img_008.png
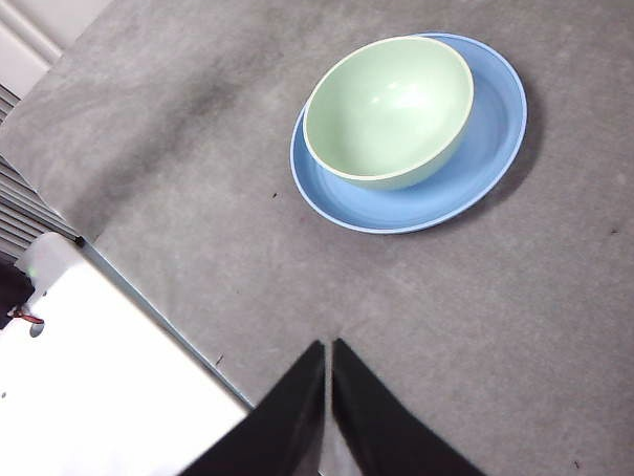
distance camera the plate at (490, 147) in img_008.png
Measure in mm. 377 mm.
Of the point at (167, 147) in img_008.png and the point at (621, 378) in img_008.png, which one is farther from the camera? The point at (167, 147) in img_008.png.
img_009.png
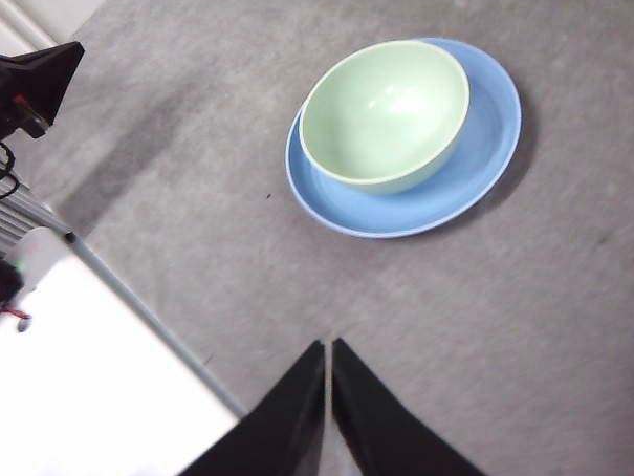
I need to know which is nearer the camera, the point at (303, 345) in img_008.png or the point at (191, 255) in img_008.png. The point at (303, 345) in img_008.png.
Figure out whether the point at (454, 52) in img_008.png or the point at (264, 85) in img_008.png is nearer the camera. The point at (454, 52) in img_008.png.
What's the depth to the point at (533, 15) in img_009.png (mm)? 434 mm.
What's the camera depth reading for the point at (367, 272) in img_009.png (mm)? 384 mm.
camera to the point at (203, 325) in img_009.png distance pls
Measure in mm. 415 mm.
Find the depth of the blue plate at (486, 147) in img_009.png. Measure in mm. 384 mm.
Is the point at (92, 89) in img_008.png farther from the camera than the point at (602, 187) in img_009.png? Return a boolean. True
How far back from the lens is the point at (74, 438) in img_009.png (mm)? 412 mm.
